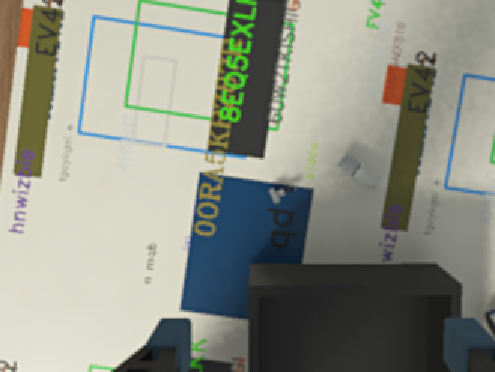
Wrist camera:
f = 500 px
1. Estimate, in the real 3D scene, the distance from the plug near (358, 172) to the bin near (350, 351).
about 5.9 in
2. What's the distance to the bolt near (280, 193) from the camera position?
about 15.6 in
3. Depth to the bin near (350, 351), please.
about 16.5 in
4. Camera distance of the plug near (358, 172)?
about 15.3 in
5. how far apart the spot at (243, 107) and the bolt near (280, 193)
about 3.0 in
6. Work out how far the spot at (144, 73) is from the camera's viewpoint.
about 15.6 in
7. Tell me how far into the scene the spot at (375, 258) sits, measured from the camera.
about 16.2 in
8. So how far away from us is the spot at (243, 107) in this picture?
about 15.6 in
